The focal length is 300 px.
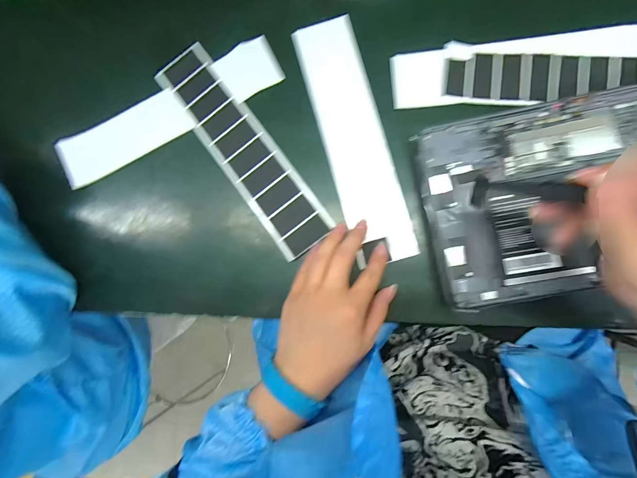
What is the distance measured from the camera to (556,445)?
0.172 metres

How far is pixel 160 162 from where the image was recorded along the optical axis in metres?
0.343

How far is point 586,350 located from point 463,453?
0.297 m

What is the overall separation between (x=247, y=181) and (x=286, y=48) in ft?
0.505

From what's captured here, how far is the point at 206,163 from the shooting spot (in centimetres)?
33.5

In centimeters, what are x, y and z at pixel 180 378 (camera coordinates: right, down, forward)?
(-52.3, 52.6, 115.8)

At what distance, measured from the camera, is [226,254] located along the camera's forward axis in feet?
1.091

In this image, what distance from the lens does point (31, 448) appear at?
1.547 ft

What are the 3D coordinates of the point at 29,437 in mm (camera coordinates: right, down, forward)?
(-425, 292, 456)

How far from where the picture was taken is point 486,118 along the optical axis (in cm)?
27.4

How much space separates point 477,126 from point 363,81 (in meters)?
0.124

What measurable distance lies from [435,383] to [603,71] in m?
0.343

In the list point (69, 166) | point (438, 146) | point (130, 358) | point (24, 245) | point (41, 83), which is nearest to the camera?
point (438, 146)

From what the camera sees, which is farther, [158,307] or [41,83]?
[41,83]

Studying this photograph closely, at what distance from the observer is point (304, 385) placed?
0.252 metres

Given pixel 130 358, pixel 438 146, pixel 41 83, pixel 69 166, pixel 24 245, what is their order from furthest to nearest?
pixel 130 358 → pixel 41 83 → pixel 69 166 → pixel 24 245 → pixel 438 146

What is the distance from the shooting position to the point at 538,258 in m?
0.261

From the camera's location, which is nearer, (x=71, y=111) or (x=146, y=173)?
(x=146, y=173)

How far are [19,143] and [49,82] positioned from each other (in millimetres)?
89

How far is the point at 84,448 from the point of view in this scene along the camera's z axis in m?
0.595

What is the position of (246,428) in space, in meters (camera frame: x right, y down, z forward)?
(-0.060, 0.159, 0.257)

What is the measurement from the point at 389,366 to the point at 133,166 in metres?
0.359

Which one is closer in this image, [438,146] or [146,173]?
[438,146]
